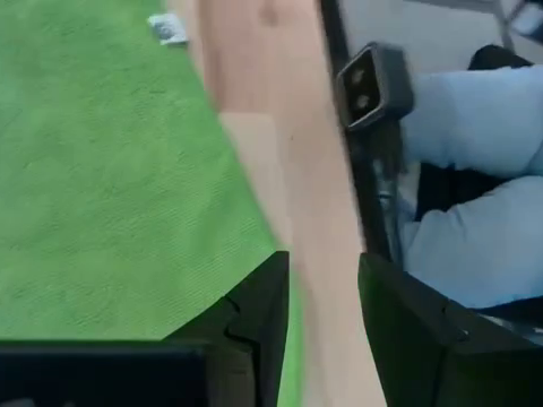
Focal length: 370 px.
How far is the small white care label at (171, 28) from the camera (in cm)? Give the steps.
Real size ≈ 1.7 cm
Edges: (154, 31), (182, 27)
Size in the image = √((182 - 154)² + (31 - 27)²) = 28 px
Depth = focal length · real size / size in the image = 370 · 1.7 / 28 = 22.5 cm
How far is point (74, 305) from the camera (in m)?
0.183
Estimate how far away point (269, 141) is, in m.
0.241
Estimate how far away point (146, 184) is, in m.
0.208
